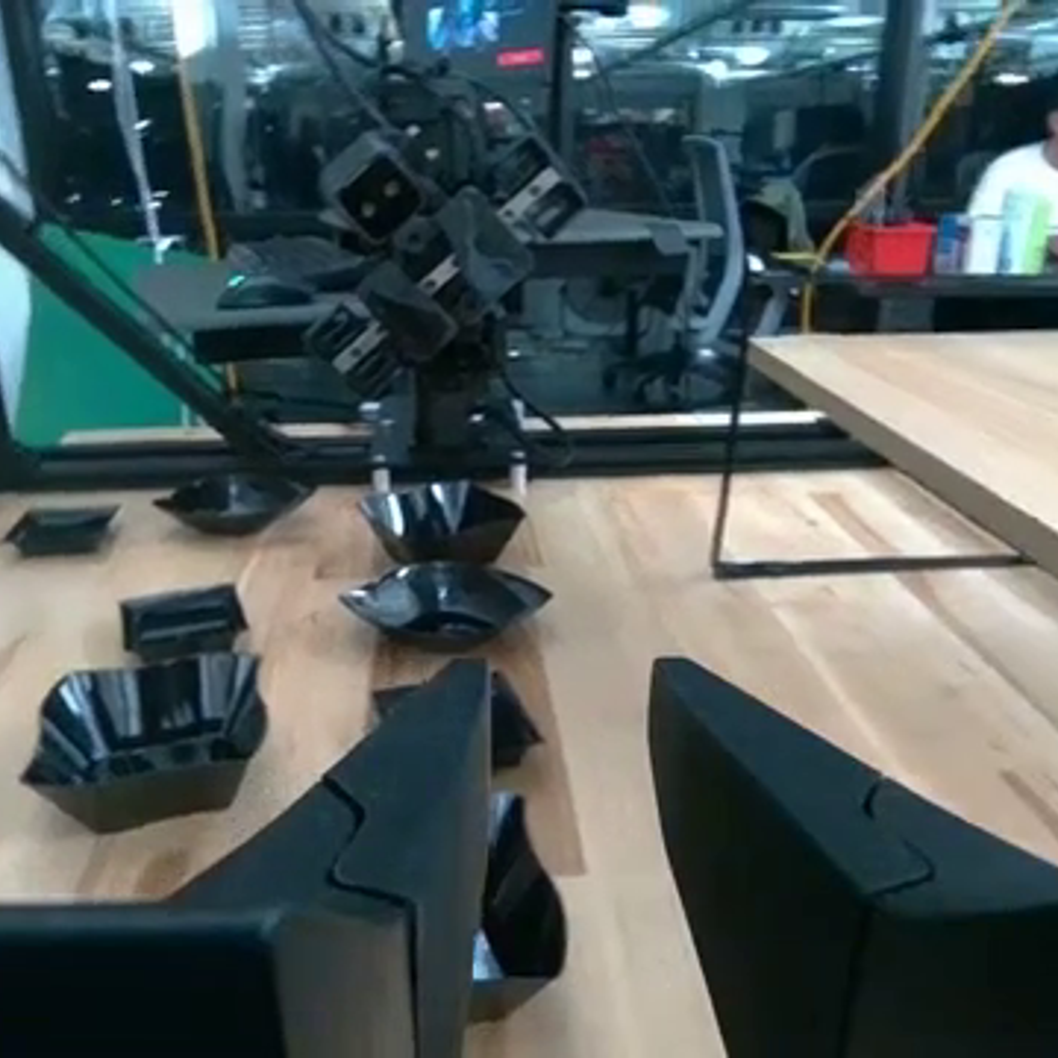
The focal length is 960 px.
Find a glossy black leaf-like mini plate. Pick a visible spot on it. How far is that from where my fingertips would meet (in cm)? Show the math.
Where the fingertips would meet: at (586, 691), depth ≈ 10.9 cm
Glossy black leaf-like mini plate: at (436, 603), depth ≈ 50.3 cm
Ahead = object depth − fingertip depth = 50.3 − 10.9 = 39.4 cm
Right of the fingertips ≈ -4.1 cm
Down from the fingertips ≈ 2.1 cm
Distance = √(ahead² + right² + down²) = √(39.4² + (-4.1)² + 2.1²) = 39.7 cm
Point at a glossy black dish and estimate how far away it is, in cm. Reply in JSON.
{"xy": [151, 739], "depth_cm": 40.1}
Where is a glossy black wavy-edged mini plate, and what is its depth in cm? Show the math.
Location: (174, 621)
Edges: (121, 634), (243, 614)
Size in pixels = √((243 − 121)² + (634 − 614)²) = 124 px
Physical size ≈ 6.3 cm
Depth = focal length × physical size ÷ size in pixels = 960 × 6.3 ÷ 124 = 48.8 cm
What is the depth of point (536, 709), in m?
0.443
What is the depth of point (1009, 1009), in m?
0.044
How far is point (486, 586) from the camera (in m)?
0.516
